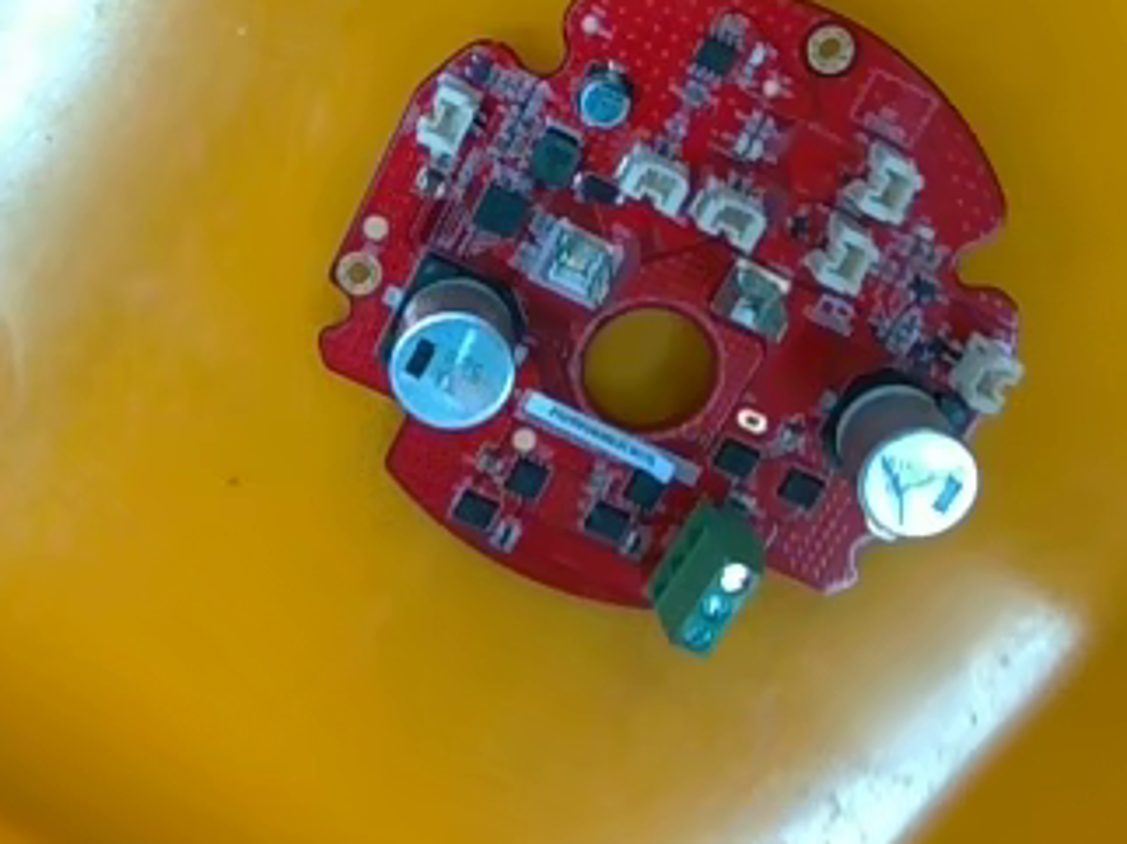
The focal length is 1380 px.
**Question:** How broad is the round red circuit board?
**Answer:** Approx. 9.2 cm

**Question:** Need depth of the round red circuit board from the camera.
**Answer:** Approx. 18.8 cm

